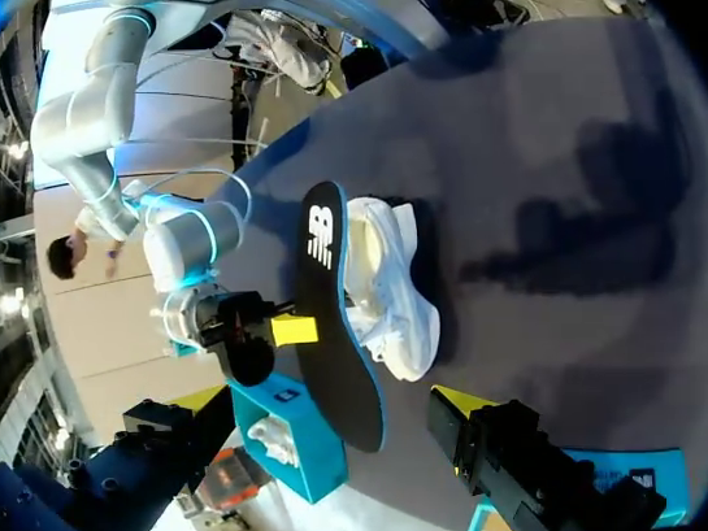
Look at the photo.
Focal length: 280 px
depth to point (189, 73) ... 173.7cm
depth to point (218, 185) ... 213.4cm
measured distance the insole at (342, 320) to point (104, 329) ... 235.4cm
